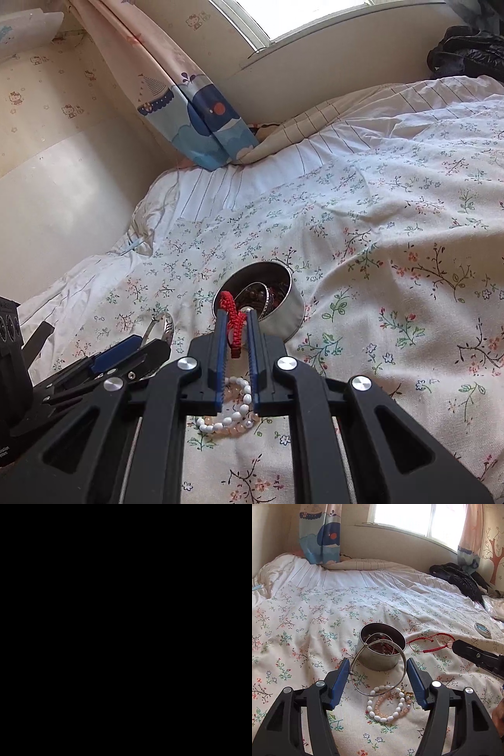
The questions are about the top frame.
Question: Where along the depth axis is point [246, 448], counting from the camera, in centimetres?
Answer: That's 14.7 centimetres.

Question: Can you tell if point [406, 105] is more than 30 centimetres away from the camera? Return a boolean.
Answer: true

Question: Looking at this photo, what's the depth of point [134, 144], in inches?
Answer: 43.0 inches, roughly.

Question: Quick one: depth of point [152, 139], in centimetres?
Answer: I'd estimate 121.1 centimetres.

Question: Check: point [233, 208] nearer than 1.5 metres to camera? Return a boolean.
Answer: true

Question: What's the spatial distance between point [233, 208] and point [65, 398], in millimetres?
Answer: Around 651 millimetres.

